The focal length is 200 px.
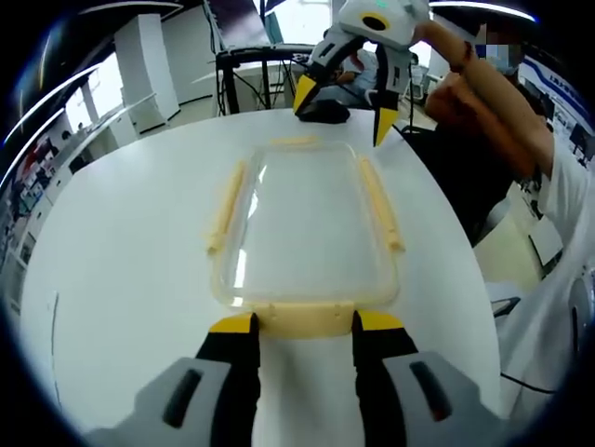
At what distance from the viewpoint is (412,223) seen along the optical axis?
165mm

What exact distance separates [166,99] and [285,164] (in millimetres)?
4033

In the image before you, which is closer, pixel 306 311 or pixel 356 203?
pixel 306 311

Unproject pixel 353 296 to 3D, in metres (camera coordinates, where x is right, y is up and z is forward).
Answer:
(0.036, -0.051, 0.126)

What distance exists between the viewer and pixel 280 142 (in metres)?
0.26

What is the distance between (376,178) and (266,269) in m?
0.15

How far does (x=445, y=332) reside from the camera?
0.10 m

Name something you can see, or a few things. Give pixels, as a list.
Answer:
- clear storage box (302, 223)

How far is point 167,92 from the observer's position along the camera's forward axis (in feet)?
7.96

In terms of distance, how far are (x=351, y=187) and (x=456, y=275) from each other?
0.14 metres

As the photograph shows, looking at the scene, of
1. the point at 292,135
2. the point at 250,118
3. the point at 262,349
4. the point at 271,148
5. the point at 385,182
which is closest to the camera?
the point at 262,349

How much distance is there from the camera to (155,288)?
12.8 cm

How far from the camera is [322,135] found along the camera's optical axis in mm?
272

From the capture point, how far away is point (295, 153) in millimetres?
240

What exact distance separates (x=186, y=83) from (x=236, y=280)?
15.037 feet

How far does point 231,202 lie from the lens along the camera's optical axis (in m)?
0.18

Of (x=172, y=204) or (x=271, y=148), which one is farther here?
(x=271, y=148)

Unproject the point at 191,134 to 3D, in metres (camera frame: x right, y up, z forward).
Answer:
(-0.224, 0.177, 0.320)
